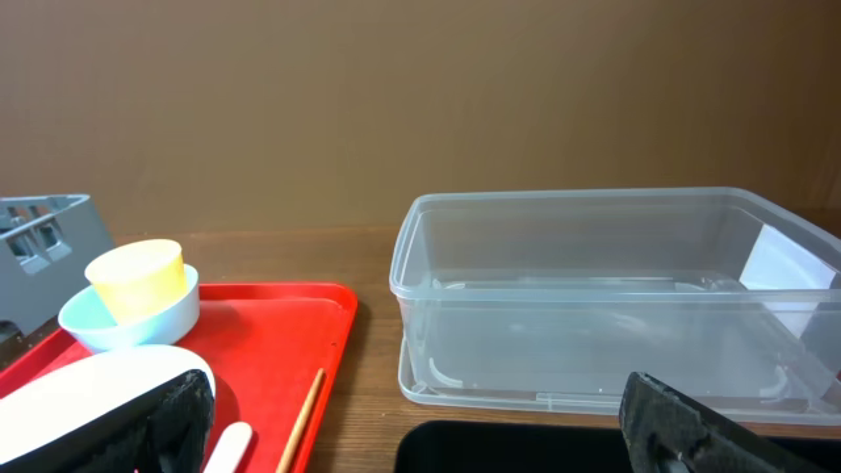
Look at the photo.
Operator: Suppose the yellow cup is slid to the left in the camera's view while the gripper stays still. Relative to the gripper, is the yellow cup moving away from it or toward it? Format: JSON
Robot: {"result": "away from it"}
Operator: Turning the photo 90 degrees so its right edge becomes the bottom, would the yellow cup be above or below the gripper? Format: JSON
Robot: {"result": "above"}
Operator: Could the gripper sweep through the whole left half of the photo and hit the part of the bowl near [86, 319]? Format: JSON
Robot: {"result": "yes"}
